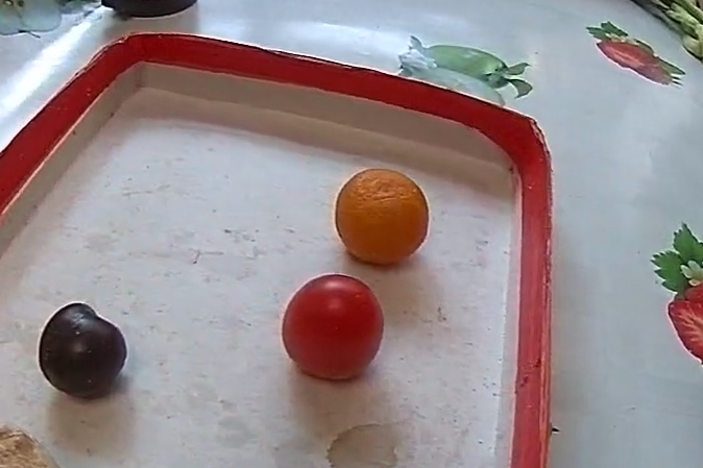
<question>Tell me how wide the red tomato at (x=335, y=322) is. Use centimeters. Number only.</question>
<answer>3.0</answer>
<question>the depth at the red-rimmed tray at (x=289, y=120), in centimeters? Number only.</question>
<answer>29.3</answer>
<question>What's the distance to the red tomato at (x=335, y=322) from the camera position, in centimeters? Number only.</question>
<answer>18.7</answer>
